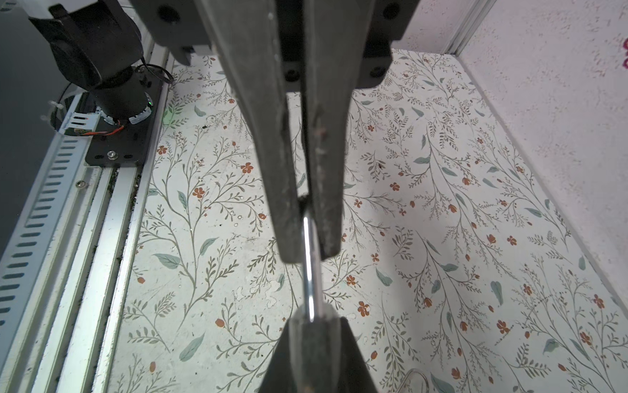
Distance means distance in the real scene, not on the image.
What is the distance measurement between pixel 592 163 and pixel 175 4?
0.670 meters

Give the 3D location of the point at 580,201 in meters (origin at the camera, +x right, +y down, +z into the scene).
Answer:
(0.519, 0.009, 0.454)

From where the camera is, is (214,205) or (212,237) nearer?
(212,237)

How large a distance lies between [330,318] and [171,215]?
12.80 inches

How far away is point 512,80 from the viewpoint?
56.3 centimetres

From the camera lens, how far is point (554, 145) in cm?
49.0

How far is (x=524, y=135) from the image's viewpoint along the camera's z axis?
542 millimetres

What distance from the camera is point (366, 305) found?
1.025ft

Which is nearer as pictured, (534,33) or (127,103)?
(127,103)

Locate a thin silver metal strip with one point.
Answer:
(310, 280)

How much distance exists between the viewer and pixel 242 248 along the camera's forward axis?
0.321m

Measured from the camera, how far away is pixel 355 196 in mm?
389

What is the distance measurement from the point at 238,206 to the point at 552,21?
0.712 meters

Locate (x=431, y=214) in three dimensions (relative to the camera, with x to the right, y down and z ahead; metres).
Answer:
(0.198, 0.028, 0.398)

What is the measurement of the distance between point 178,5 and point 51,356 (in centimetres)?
33.9

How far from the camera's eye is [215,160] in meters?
0.378

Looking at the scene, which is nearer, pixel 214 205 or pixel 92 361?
pixel 92 361

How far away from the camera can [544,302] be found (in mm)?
356
